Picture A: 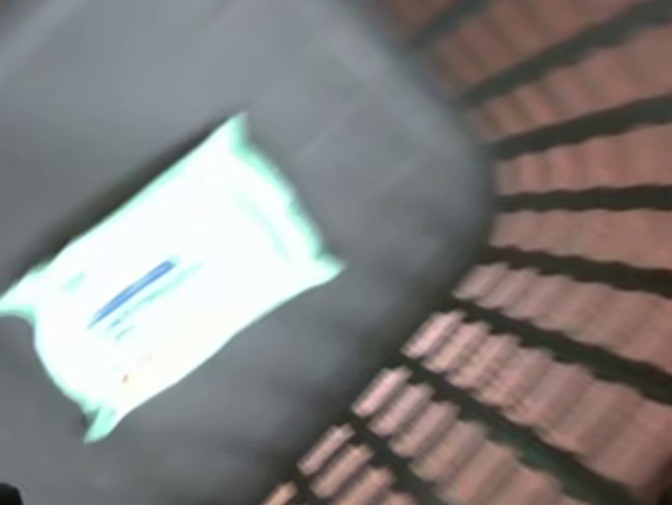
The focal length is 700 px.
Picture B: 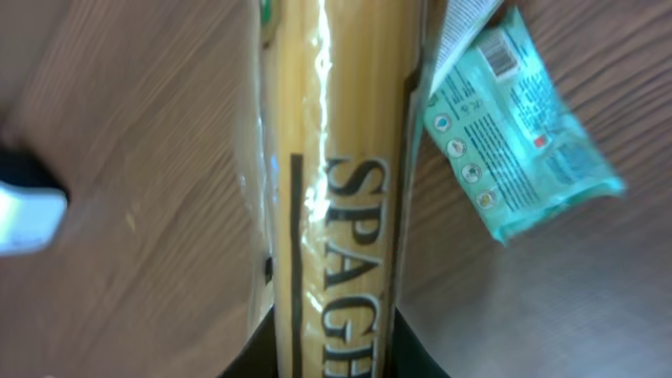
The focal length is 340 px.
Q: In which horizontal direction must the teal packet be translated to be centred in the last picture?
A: left
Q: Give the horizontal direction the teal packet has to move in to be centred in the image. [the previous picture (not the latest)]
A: right
